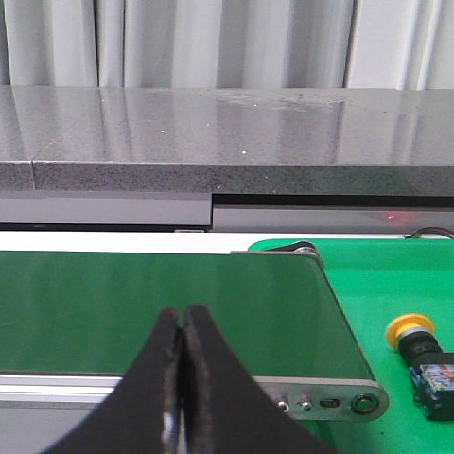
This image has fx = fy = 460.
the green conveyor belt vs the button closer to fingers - The green conveyor belt.
